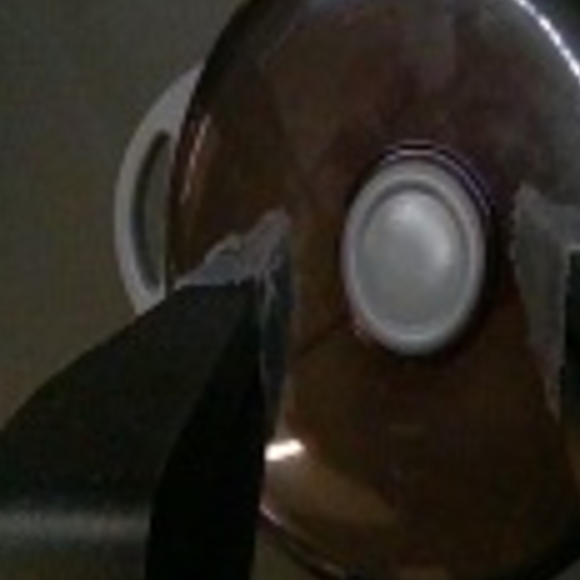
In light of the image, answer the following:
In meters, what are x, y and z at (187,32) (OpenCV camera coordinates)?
(-0.031, -0.059, 0.240)

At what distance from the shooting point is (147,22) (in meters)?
0.243

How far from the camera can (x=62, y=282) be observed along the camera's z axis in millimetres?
253

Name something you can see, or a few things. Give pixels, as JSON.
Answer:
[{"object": "pot lid", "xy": [422, 37]}]

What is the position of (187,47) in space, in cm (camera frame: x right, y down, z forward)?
(-3.1, -5.6, 24.0)

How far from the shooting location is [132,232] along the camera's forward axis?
19.4 centimetres

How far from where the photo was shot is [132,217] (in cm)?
19.3

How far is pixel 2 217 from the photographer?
0.257 metres

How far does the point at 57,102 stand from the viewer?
25.1 centimetres

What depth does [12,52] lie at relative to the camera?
25.4 cm

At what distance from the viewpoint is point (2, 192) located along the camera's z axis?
25.7 centimetres
